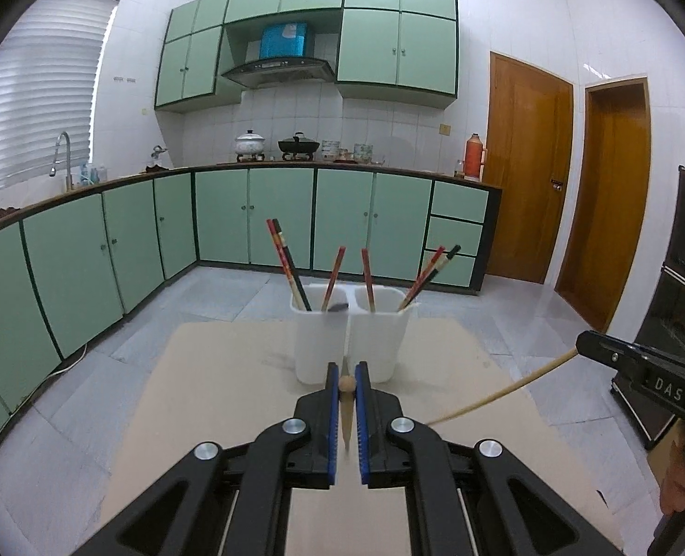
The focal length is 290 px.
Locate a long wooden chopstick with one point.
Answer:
[346, 413]

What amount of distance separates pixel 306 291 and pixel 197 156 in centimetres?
255.7

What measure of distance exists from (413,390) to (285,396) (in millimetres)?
177

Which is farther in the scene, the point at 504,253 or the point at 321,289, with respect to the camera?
the point at 504,253

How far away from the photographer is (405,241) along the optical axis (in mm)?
1791

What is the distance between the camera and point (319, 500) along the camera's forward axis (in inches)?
8.49

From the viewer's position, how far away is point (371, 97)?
184.0 centimetres

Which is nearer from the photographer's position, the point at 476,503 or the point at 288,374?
the point at 476,503

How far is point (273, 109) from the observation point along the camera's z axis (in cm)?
202.9

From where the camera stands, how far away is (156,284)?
1549 mm

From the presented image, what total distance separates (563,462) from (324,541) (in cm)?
31.4

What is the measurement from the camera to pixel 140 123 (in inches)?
63.04

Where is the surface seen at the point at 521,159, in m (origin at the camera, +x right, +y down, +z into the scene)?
(1.485, -1.025, 1.895)

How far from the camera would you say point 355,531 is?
0.185m

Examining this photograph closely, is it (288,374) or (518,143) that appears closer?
(288,374)

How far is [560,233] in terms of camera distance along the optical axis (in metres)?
2.050

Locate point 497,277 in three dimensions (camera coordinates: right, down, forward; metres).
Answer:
(1.382, -0.022, 2.277)

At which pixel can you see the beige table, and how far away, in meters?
(215,399), 0.326 meters

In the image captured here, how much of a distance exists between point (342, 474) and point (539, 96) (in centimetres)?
281.5
